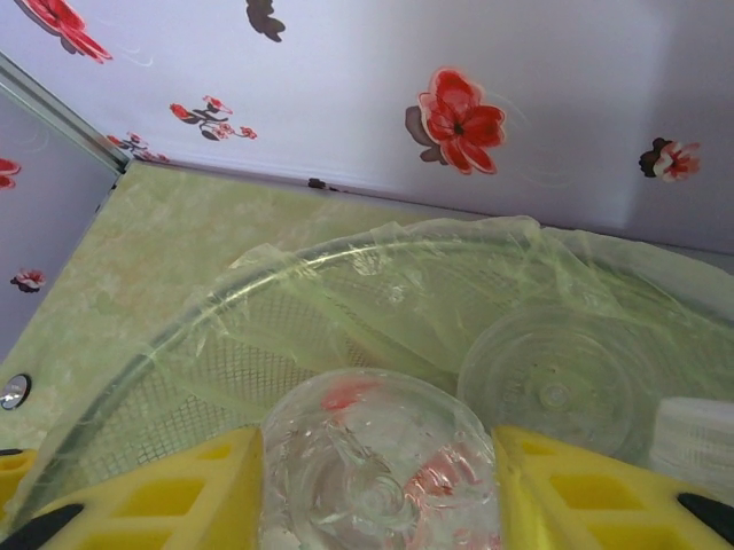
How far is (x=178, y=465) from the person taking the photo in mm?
75

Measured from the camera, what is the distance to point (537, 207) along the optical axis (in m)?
0.427

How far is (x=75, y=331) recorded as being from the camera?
58.2 cm

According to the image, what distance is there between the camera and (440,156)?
41.3cm

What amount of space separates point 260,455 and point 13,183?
2.492ft

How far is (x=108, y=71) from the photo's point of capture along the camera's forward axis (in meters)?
0.507

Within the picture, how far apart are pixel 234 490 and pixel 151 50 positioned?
1.606ft

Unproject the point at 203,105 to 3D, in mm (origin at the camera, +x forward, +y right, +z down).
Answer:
(492, -185, -189)

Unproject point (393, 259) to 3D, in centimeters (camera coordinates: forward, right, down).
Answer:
(14.9, 0.8, -0.5)

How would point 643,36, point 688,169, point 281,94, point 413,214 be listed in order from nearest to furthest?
point 643,36
point 688,169
point 281,94
point 413,214

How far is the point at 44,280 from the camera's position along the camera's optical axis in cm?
69.8

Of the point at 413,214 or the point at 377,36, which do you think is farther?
the point at 413,214

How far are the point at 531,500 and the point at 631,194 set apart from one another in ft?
1.201

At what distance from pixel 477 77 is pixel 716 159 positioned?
0.171 meters

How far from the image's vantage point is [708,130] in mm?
282

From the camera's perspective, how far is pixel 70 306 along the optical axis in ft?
1.984

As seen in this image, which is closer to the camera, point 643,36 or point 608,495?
point 608,495

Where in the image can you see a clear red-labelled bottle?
(369, 441)
